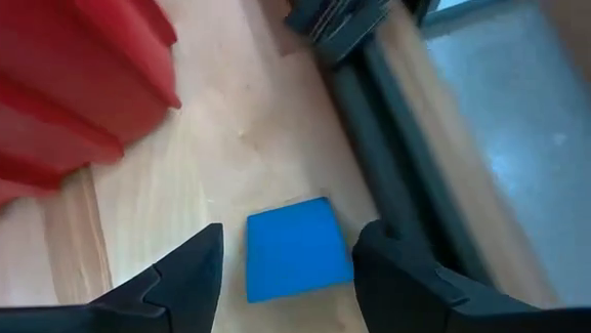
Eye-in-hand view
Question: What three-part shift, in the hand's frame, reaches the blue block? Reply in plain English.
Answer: To get to the blue block: 0.0 cm right, 0.3 cm down and 0.0 cm back.

